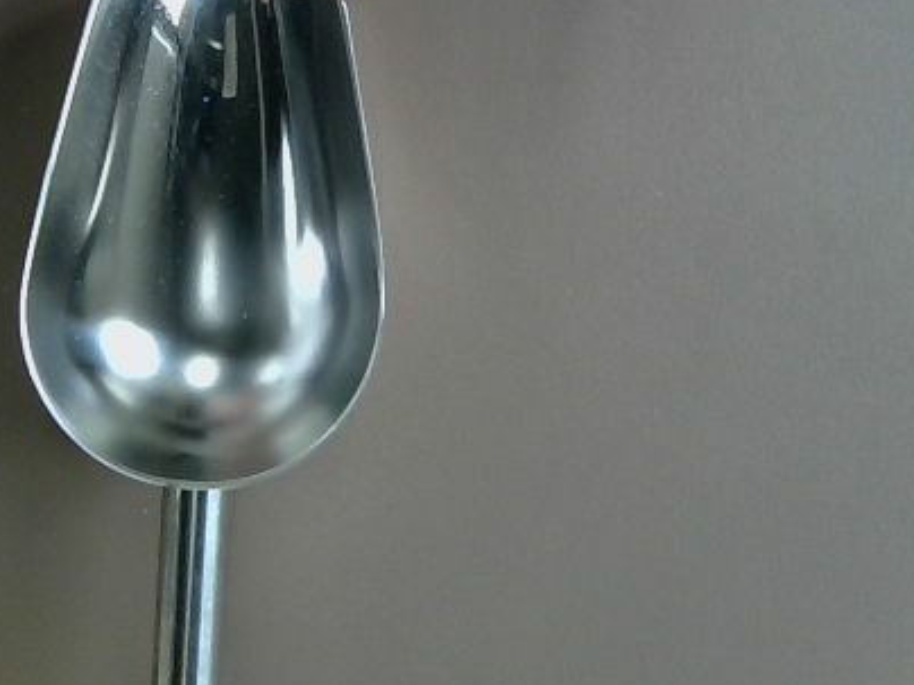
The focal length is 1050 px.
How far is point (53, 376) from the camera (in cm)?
28.1
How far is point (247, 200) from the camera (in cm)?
29.9
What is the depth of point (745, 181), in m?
0.32
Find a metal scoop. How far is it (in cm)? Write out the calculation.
Location: (202, 306)
Edge pixels: (23, 344), (374, 344)
Apparent size = 374 − 23 = 351 px
Actual size ≈ 9.4 cm
Distance from the camera = focal length × actual size / apparent size = 1050 × 9.4 / 351 = 28.1 cm
